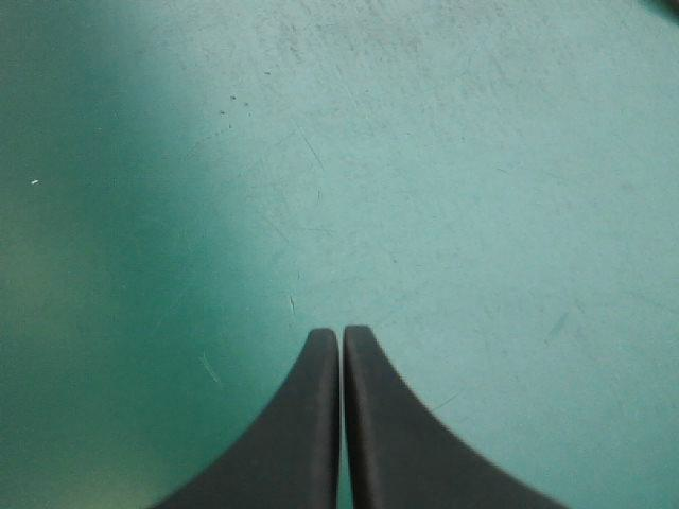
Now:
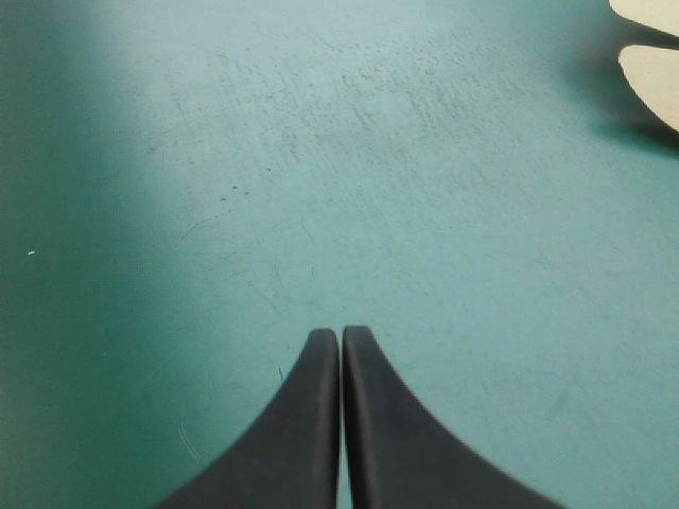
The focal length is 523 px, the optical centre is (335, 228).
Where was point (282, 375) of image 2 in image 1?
[294, 305]
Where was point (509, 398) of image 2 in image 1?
[511, 321]
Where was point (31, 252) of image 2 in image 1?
[34, 182]
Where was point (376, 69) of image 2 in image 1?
out of view
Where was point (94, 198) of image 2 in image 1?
[88, 116]
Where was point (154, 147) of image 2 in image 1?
[142, 50]
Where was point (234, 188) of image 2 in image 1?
[233, 98]
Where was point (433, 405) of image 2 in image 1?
[437, 330]
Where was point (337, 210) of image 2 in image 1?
[343, 122]
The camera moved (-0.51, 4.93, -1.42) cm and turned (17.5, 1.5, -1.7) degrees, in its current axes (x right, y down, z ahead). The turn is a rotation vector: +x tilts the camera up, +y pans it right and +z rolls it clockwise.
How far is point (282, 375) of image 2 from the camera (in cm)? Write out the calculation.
Same point in image 1: (294, 305)
Lens distortion: small
Corrected for the turn = (294, 305) rotated by (-17.5, -1.5, 1.7) degrees = (270, 480)
Disparity in y = 480 - 375 = 105 px
Pixels from centre = 480 - 228 = 252 px
Depth = (focal length * move down - pixels from centre * move ahead) / disparity = (523 * 4.93 - 252 * (-1.42)) / 105 = (2578.39 - (-357.84)) / 105 = 2936.23 / 105 = 28.0 cm
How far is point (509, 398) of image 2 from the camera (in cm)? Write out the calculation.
Same point in image 1: (511, 321)
Lens distortion: small
Corrected for the turn = (511, 321) rotated by (-17.5, -1.5, 1.7) degrees = (509, 505)
Disparity in y = 505 - 398 = 107 px
Pixels from centre = 505 - 228 = 277 px
Depth = (focal length * move down - pixels from centre * move ahead) / disparity = (523 * 4.93 - 277 * (-1.42)) / 107 = (2578.39 - (-393.34)) / 107 = 2971.73 / 107 = 27.8 cm
